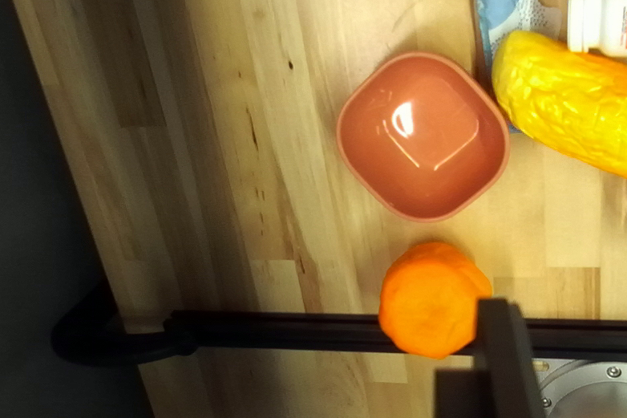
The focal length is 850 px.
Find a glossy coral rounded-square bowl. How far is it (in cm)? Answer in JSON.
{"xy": [419, 121], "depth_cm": 51.4}
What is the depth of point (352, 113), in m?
0.509
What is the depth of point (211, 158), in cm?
57.4
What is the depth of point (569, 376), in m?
0.588
